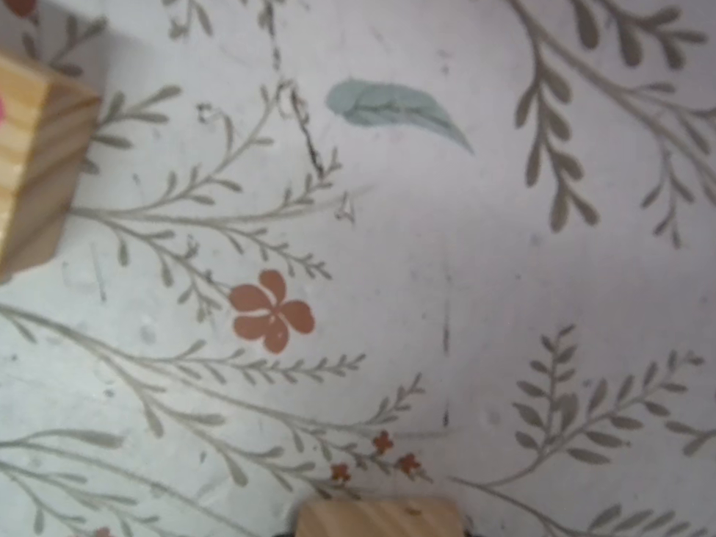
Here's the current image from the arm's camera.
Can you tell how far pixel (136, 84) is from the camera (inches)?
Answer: about 3.3in
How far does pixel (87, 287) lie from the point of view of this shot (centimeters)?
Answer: about 9.0cm
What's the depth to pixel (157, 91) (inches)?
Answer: about 3.3in
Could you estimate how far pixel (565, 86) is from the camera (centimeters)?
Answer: about 8.0cm
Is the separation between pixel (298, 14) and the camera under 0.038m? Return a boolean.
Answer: false
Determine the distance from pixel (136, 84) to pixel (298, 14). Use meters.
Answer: about 0.029m
